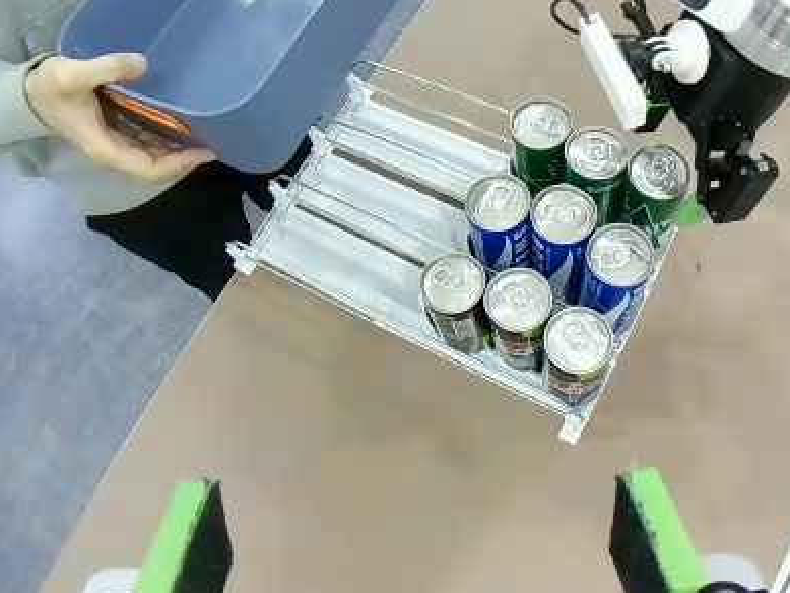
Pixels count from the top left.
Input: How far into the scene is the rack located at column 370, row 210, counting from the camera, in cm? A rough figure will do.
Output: 73 centimeters
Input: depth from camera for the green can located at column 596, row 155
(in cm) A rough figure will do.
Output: 57 centimeters
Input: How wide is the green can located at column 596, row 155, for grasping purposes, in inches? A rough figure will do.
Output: 2 inches
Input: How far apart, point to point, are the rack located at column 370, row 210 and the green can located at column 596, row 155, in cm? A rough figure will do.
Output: 25 centimeters
